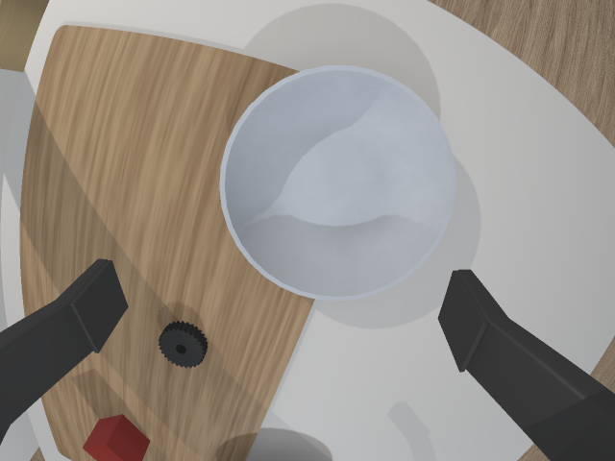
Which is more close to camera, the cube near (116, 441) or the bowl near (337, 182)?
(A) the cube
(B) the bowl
B
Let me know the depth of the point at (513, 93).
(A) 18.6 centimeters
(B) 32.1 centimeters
A
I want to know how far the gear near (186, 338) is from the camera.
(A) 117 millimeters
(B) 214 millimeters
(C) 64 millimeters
B
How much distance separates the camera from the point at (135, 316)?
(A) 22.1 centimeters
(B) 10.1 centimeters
A
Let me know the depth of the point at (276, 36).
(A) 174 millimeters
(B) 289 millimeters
A
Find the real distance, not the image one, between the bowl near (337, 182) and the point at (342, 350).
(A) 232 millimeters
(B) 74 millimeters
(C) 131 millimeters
C
